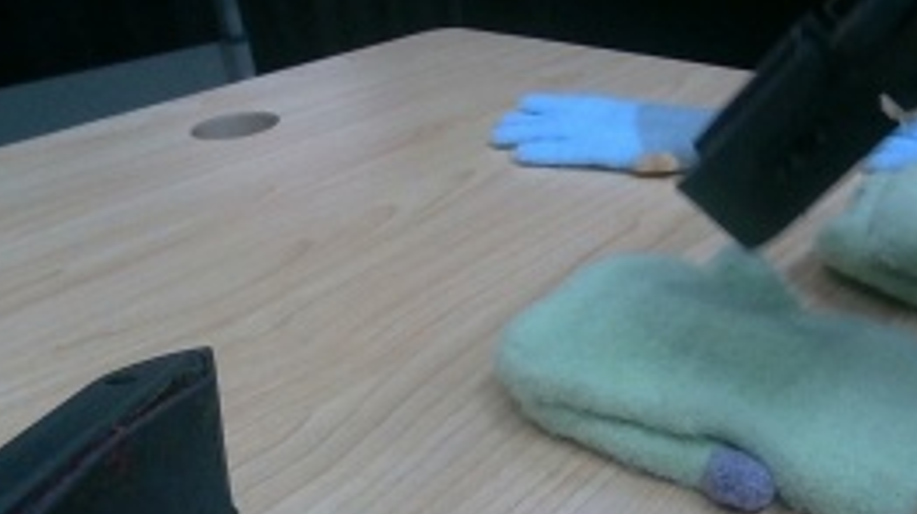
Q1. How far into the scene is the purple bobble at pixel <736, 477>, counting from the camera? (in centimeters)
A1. 16.9 cm

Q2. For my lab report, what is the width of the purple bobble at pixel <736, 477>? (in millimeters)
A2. 16 mm

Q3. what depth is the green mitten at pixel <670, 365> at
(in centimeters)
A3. 18.7 cm

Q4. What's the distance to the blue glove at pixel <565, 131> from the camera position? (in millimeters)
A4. 375 mm

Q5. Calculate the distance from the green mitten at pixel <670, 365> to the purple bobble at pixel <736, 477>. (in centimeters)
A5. 3.2 cm

